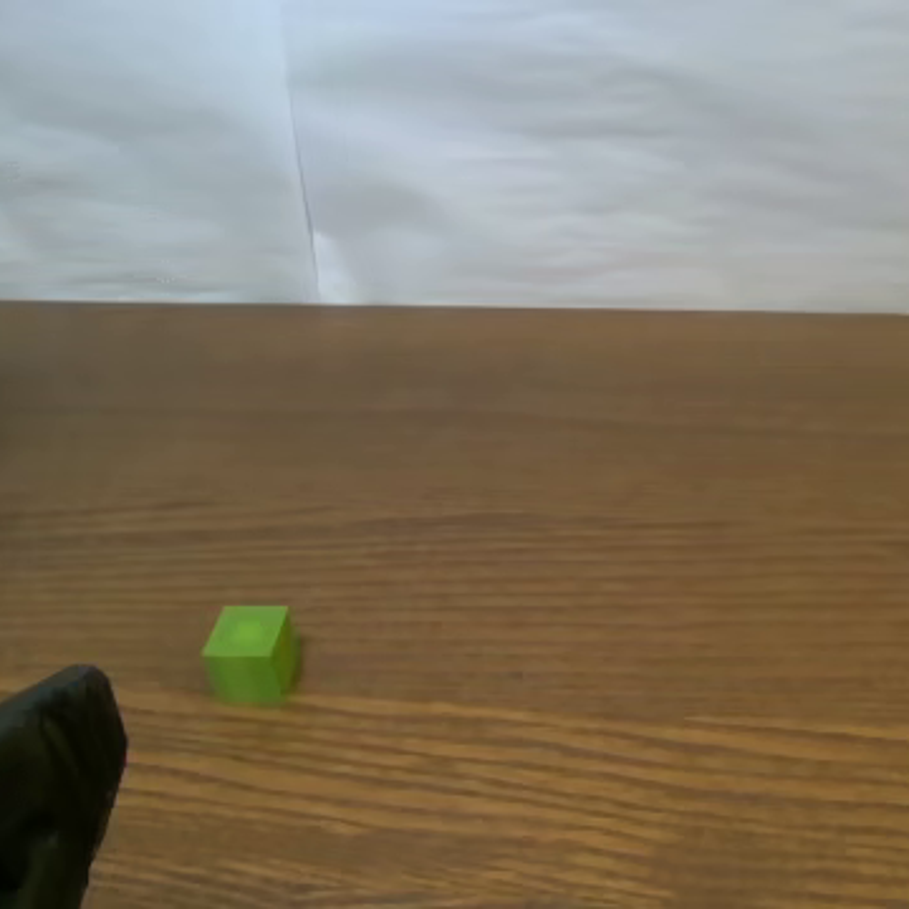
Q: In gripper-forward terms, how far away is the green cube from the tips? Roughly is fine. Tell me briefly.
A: Close to 16 cm.
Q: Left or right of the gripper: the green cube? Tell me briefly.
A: Left, as far as I can tell.
